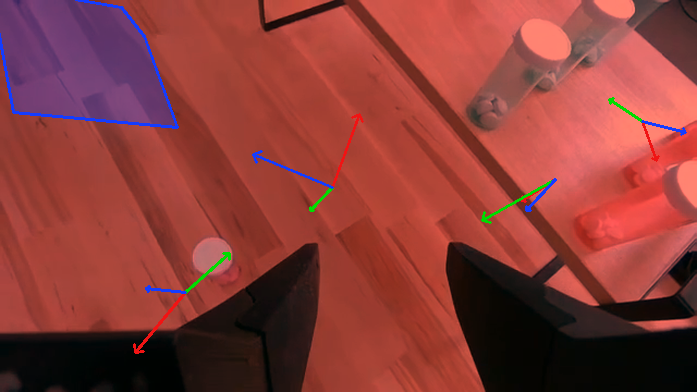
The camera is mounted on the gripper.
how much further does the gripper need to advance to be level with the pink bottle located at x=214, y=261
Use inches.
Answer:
Still 4.6 in.
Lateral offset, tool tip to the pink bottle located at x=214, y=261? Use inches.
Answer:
Just about 4.3 in left.
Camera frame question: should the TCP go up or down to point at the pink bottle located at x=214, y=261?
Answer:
The gripper should go down.
